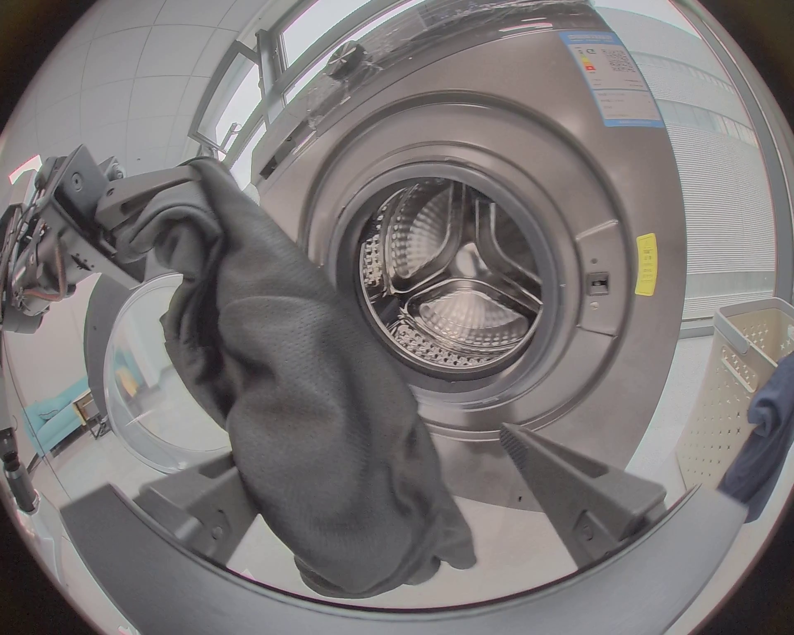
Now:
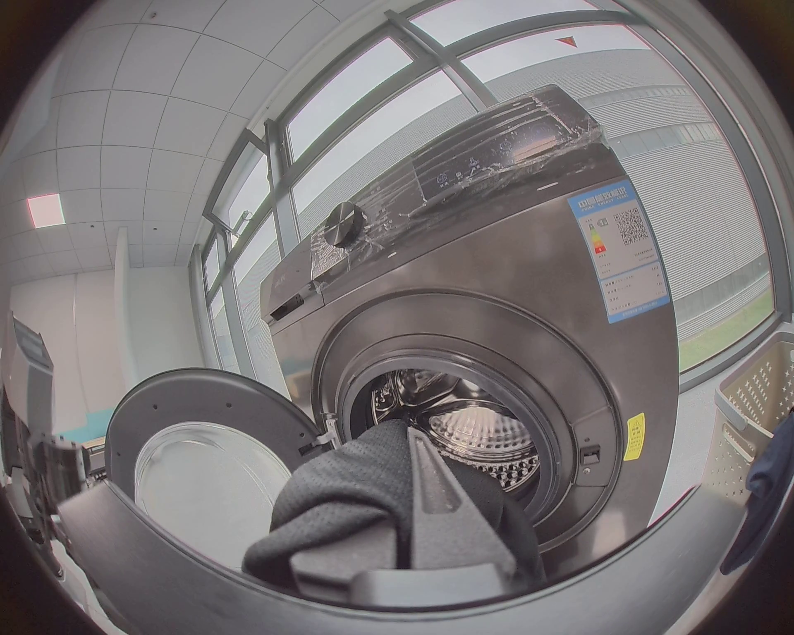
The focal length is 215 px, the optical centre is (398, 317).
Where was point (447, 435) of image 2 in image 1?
[436, 326]
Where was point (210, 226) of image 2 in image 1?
[196, 146]
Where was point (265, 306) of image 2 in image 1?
[255, 167]
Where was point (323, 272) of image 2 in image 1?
[318, 104]
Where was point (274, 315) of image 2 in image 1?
[264, 173]
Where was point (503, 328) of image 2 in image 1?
[500, 126]
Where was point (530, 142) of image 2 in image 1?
out of view
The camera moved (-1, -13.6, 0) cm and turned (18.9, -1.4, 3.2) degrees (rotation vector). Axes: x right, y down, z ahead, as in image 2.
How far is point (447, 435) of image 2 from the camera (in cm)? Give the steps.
Match in image 1: (436, 326)
Lens distortion: too large to triangulate
Depth by eye ≈ 55.4 cm
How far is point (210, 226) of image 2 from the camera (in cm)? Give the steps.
Match in image 1: (196, 146)
Lens distortion: too large to triangulate
Depth by eye ≈ 247.5 cm
